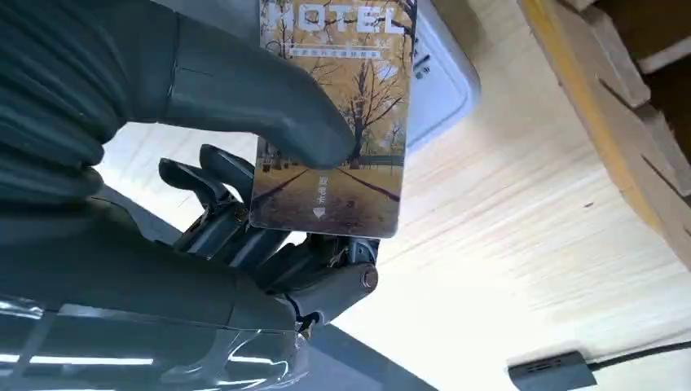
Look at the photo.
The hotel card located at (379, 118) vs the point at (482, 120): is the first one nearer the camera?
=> Yes.
